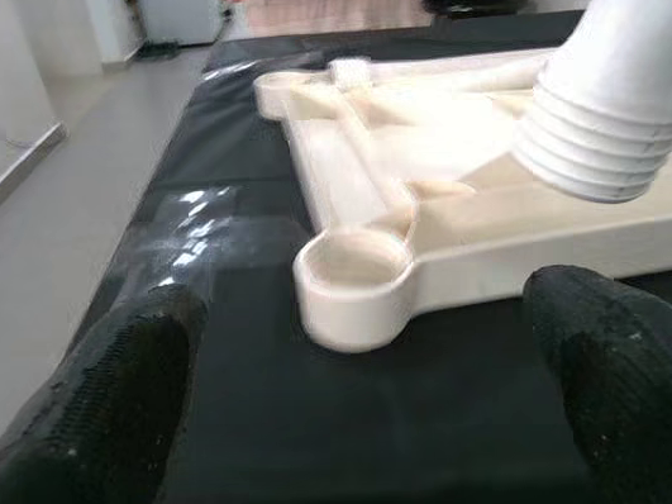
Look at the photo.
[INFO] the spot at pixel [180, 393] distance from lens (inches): 3.5
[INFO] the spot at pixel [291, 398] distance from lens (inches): 11.0
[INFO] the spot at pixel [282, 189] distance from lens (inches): 17.9
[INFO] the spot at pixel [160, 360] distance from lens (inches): 3.1
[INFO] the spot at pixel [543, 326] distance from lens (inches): 3.7
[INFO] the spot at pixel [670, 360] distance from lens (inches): 2.6
